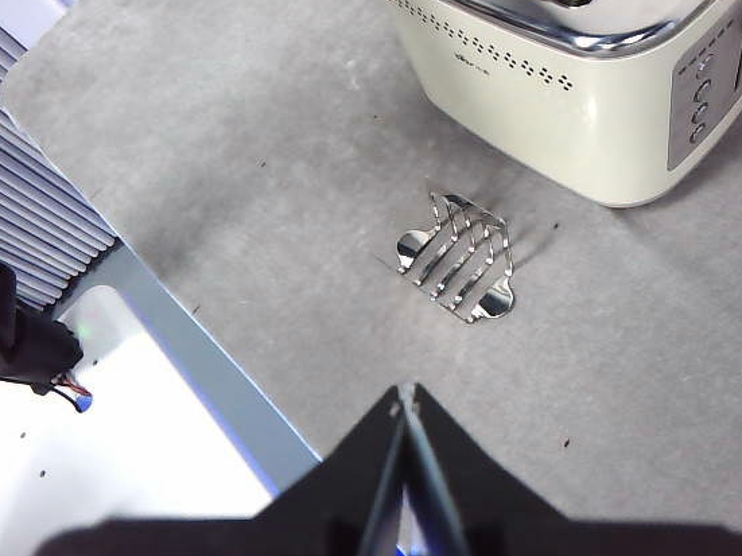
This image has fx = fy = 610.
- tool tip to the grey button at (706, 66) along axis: 10.1 in
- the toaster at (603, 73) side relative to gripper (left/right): right
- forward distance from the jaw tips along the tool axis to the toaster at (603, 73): 9.2 in
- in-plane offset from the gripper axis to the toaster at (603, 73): 4.0 in right, then 2.3 in up
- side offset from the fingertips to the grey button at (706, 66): 6.6 in right
